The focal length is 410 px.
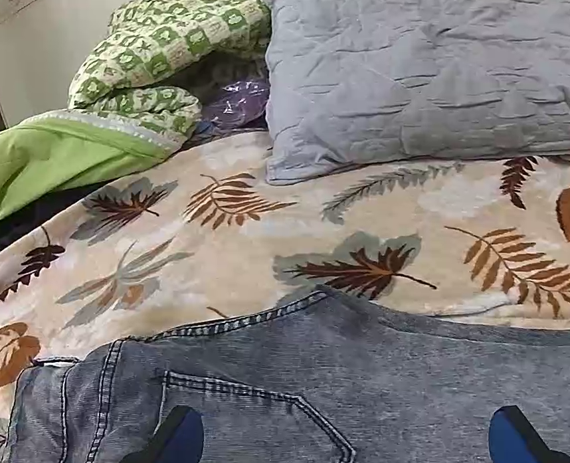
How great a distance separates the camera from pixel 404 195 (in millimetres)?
496

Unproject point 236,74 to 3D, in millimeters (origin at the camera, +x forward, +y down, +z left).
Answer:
(782, -319, 105)

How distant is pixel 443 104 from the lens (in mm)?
503

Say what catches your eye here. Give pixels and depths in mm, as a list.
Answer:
- grey pillow (444, 70): 508 mm
- green checked quilt (132, 70): 608 mm

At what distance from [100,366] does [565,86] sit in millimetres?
638

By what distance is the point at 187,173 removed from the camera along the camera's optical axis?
0.64m

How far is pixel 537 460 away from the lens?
66mm

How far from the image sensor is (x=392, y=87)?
1.707 feet

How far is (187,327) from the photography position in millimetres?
315

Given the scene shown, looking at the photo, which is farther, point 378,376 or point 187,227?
point 187,227

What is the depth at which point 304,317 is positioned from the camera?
0.31m

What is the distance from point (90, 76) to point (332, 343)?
1.908 ft

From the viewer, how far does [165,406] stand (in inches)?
9.90

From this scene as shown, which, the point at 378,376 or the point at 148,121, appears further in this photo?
the point at 148,121

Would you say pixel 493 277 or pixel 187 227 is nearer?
pixel 493 277

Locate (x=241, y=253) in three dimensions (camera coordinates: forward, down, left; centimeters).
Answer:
(44.0, 2.3, 4.7)

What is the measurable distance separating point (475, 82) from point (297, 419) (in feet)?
1.59

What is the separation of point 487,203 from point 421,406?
30.5 centimetres
